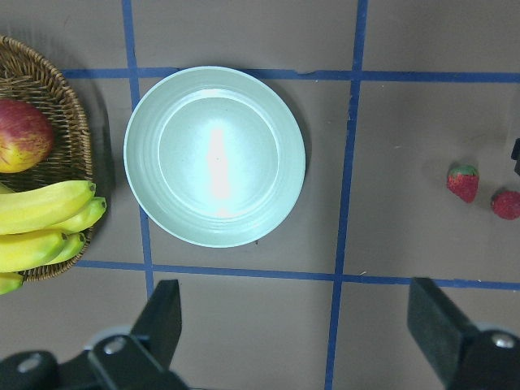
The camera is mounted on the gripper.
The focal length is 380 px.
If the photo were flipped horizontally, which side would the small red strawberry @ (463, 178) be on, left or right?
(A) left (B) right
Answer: (A)
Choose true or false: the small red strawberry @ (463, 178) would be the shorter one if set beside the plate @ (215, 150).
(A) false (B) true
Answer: (B)
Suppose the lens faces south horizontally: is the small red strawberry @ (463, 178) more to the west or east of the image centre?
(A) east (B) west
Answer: (B)
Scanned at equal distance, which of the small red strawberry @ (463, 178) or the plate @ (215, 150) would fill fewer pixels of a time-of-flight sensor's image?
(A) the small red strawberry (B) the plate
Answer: (A)
